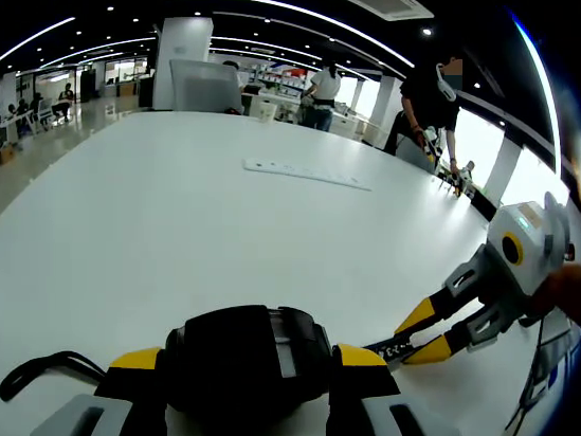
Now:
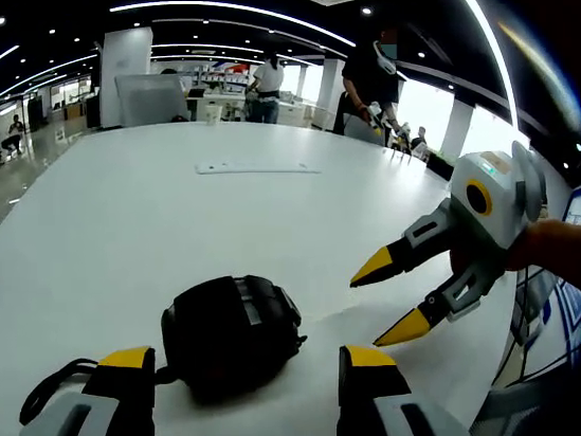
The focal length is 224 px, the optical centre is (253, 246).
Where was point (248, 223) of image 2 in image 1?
[289, 232]
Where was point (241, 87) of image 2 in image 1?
[297, 91]
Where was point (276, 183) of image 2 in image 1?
[324, 194]
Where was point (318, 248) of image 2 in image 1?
[358, 273]
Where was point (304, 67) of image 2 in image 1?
[361, 80]
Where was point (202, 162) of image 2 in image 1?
[250, 158]
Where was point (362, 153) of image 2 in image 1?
[411, 178]
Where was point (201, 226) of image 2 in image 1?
[238, 227]
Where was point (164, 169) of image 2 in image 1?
[209, 159]
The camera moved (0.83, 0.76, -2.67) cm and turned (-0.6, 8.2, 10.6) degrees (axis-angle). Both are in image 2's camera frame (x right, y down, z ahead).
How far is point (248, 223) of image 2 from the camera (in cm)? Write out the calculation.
In image 1: (289, 232)
Lens distortion: small
Corrected for the turn = (289, 232) rotated by (0.6, -8.2, -10.6) degrees = (253, 226)
Parallax in x = 253 - 248 = 5 px, too small to triangulate
Estimated depth: about 31.9 cm
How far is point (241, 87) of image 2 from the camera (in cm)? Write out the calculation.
In image 1: (297, 91)
Lens distortion: too large to triangulate
Estimated depth: about 467.5 cm
